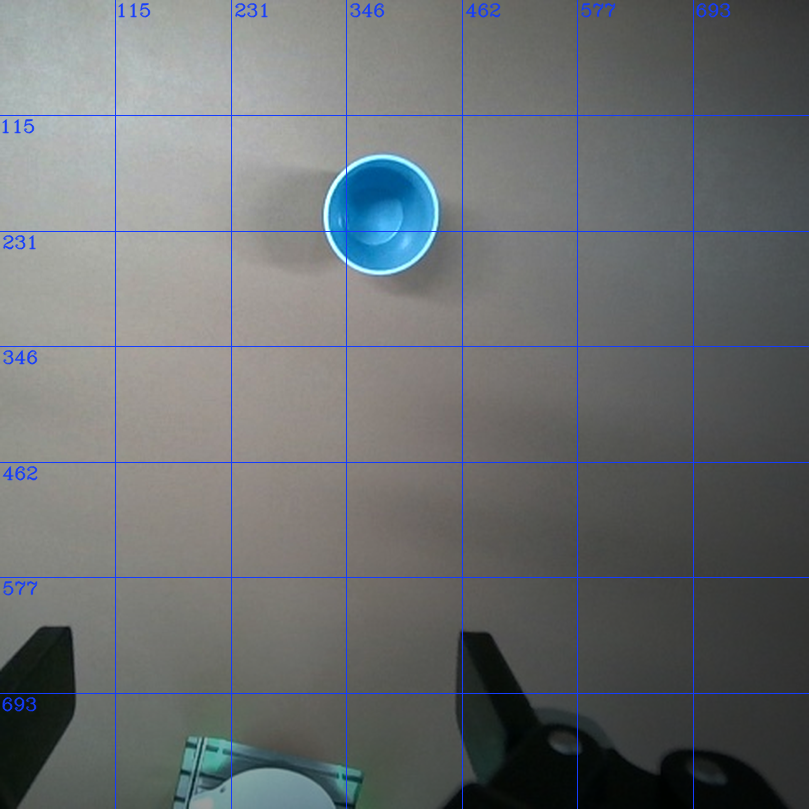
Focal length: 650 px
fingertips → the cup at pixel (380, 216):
44.3cm.
